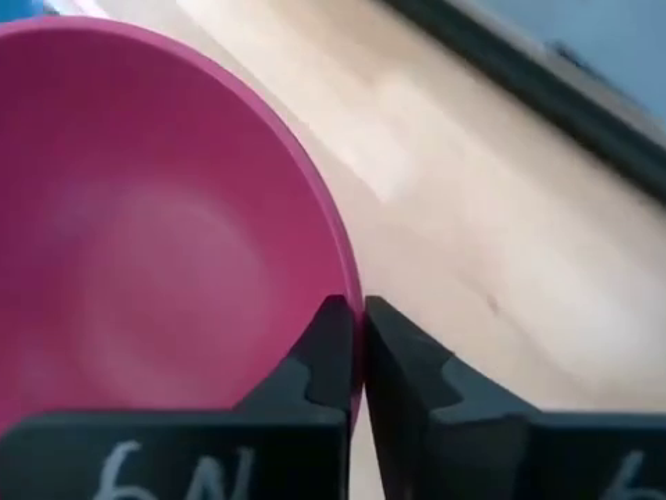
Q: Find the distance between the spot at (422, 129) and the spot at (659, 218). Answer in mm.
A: It comes to 140 mm.
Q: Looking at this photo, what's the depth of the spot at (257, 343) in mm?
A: The depth is 137 mm.
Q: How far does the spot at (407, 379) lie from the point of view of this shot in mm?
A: Around 68 mm.
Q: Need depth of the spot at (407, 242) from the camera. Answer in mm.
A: Roughly 274 mm from the viewpoint.
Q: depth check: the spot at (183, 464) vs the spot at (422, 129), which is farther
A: That's the spot at (422, 129).
